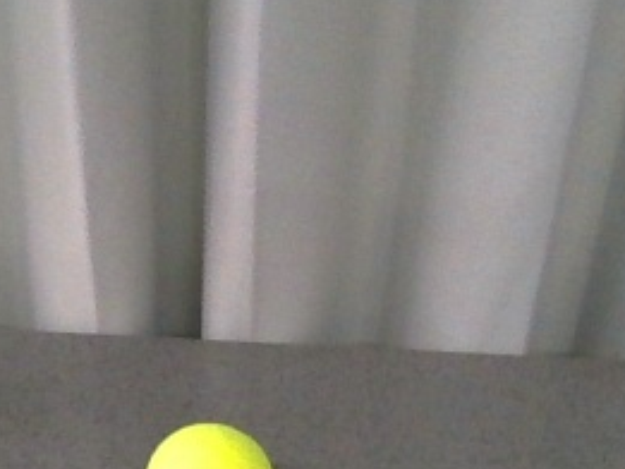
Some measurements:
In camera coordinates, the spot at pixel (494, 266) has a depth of 67.4 centimeters.
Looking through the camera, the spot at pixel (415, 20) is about 62.9 centimeters away.
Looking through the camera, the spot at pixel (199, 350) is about 67.9 centimeters away.
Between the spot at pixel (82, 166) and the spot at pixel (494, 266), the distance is 28.6 centimeters.
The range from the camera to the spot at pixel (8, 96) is 62.0 centimeters.
